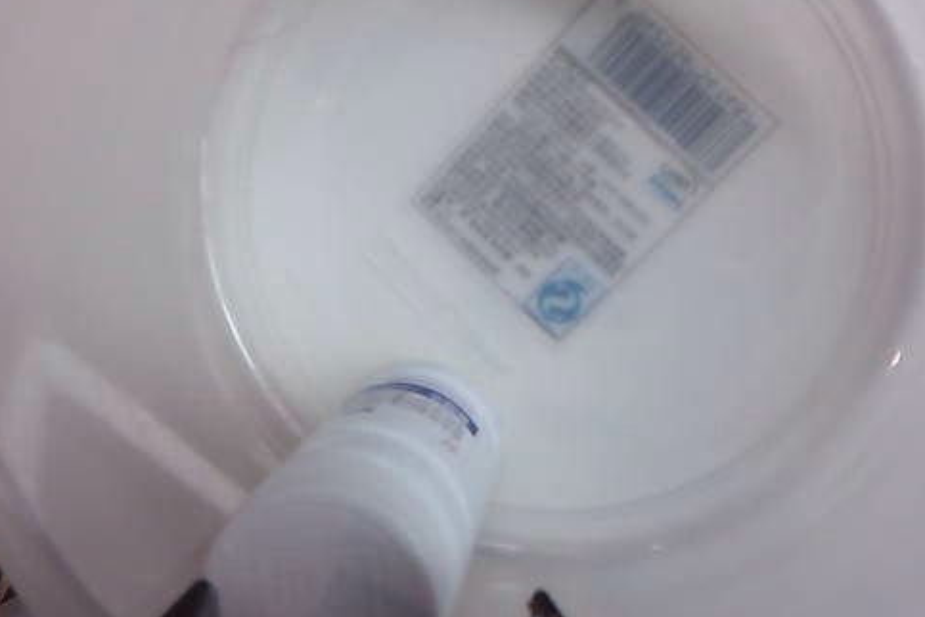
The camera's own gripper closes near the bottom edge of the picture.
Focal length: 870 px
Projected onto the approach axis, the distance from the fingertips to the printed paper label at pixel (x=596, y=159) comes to 3.7 inches.
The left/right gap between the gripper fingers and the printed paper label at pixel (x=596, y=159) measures 1.4 inches right.
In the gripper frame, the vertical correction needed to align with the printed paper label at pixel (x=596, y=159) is 0.3 inches up.
